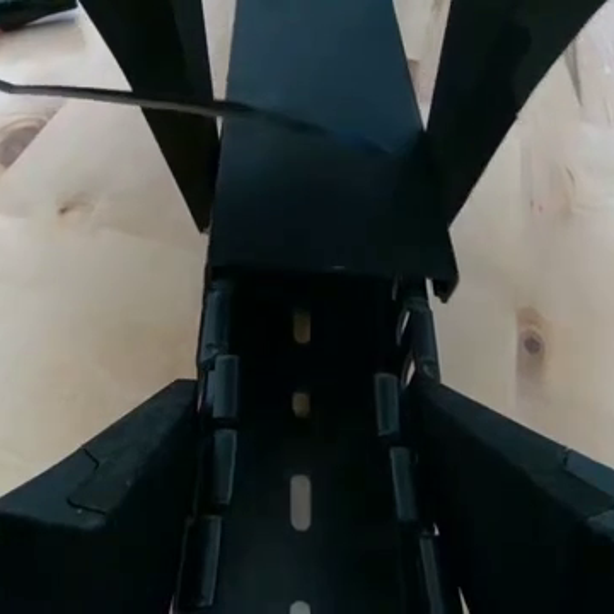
1. Estimate the gripper-frame move that brings the fingertips to the slotted black bar at (x=297, y=510).
Left 0.1 inches, down 0.3 inches, back 0.8 inches.
